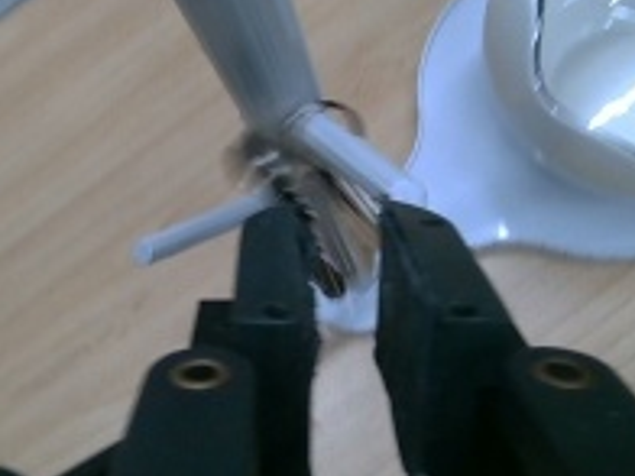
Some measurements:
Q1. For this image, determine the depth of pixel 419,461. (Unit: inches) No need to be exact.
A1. 3

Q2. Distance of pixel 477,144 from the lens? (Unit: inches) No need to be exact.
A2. 13

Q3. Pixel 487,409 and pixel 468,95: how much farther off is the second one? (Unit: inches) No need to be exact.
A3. 11

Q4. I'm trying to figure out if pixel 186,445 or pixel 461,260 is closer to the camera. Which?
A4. pixel 186,445

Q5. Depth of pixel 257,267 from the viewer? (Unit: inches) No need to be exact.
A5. 4

